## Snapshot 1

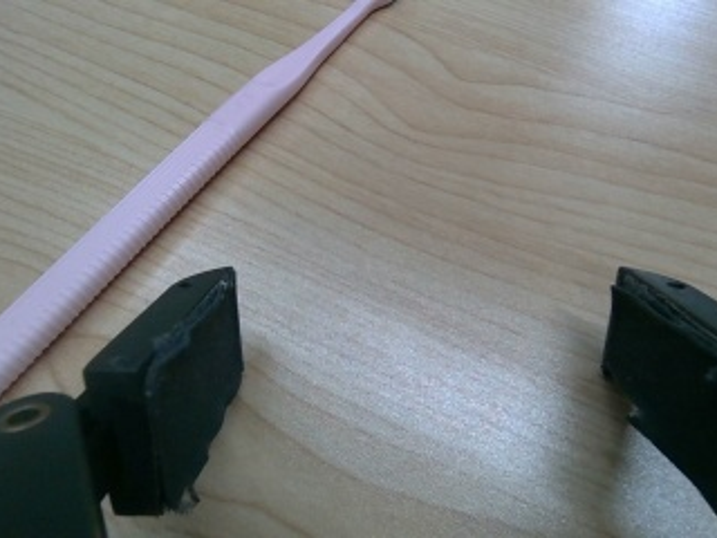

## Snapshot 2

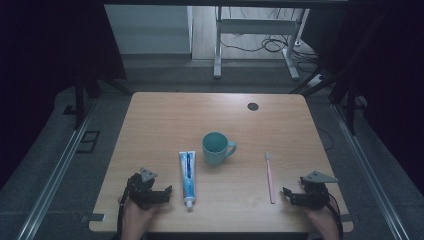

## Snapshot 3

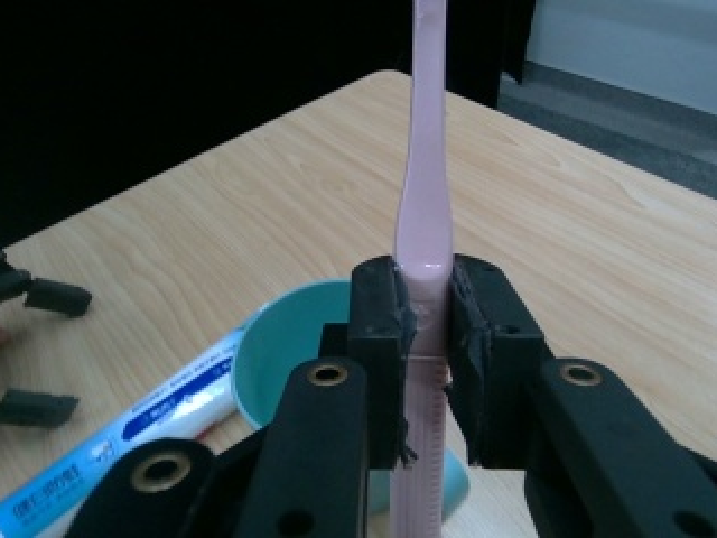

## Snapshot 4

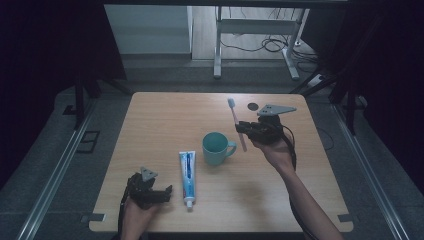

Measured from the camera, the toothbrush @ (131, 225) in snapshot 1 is 122 mm away.
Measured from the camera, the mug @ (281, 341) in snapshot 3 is 244 mm away.
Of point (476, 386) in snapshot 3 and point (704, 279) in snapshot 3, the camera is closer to point (476, 386) in snapshot 3.
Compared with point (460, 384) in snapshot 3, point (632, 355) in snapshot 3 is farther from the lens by 214 mm.
